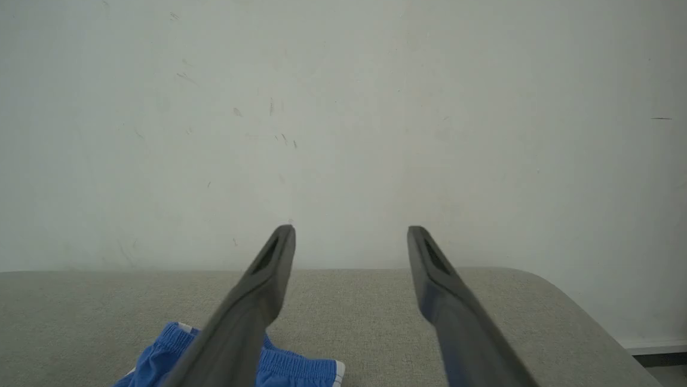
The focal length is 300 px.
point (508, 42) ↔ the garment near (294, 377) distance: 547 mm
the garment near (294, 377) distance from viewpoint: 239 mm
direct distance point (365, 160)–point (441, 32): 241 mm
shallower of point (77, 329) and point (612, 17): point (77, 329)
